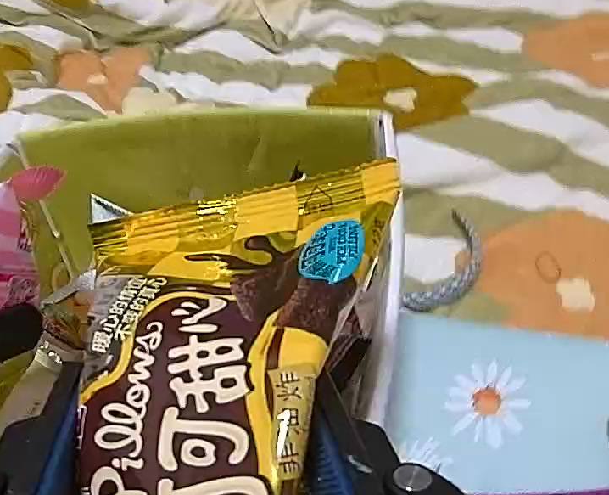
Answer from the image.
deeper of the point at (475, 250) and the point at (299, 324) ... the point at (475, 250)
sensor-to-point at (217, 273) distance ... 10.9cm
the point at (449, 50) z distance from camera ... 82.2cm
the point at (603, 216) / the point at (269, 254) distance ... 63.4cm
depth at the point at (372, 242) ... 11.5cm
